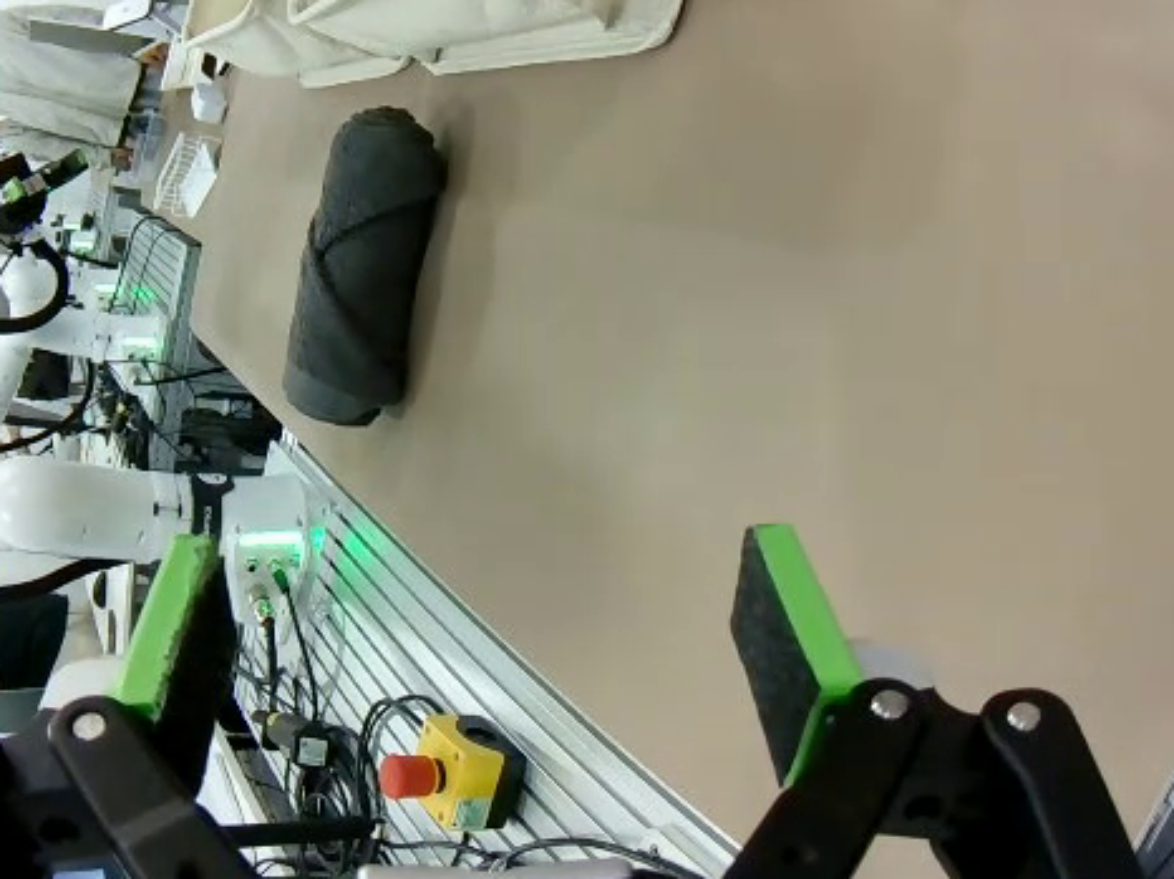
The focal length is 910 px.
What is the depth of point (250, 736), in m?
1.148
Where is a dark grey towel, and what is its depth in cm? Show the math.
Location: (386, 170)
Edges: (334, 421), (395, 109)
Apparent size = √((395 - 334)² + (421 - 109)²) = 318 px
Real size ≈ 20.8 cm
Distance = focal length · real size / apparent size = 910 · 20.8 / 318 = 59.5 cm
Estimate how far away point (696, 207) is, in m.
0.405
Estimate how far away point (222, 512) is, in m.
1.039
